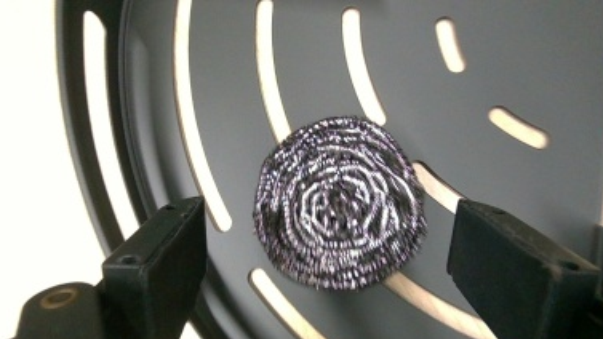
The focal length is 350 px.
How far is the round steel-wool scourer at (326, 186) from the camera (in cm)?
11.5
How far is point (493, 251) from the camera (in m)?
0.08
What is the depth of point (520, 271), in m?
0.07
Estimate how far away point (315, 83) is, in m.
0.15
